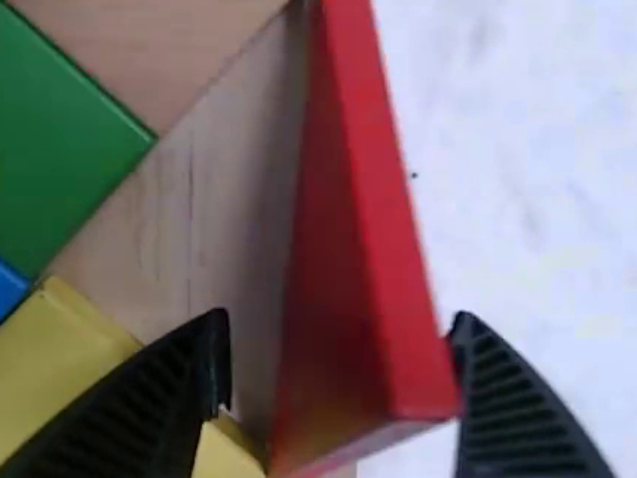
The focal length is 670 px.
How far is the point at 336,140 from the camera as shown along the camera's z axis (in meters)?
0.104

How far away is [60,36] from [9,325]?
55 mm

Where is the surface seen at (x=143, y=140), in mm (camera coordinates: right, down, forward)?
(-31, -17, 116)

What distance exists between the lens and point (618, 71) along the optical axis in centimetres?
12.3

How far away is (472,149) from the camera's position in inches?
4.93

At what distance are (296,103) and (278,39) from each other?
12mm

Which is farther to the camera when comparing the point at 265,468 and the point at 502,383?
the point at 265,468

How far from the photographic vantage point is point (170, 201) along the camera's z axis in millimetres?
127

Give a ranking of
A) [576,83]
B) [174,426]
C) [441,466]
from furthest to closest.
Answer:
1. [441,466]
2. [576,83]
3. [174,426]

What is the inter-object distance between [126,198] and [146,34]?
3.1 centimetres

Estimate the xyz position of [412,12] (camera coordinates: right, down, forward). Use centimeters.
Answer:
(1.6, -3.8, 11.6)

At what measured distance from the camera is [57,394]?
0.434 ft

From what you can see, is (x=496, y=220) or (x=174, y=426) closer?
(x=174, y=426)

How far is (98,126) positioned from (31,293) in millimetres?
35

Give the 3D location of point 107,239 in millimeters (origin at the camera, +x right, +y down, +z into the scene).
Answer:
(-41, 0, 128)

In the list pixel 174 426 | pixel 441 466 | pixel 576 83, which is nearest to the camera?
pixel 174 426

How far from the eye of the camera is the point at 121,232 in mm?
128

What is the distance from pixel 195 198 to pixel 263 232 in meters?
0.015

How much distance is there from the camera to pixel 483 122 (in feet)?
0.405

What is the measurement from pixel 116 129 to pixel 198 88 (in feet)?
0.053

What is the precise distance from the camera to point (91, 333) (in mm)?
128

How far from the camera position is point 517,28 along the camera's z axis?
11.9cm
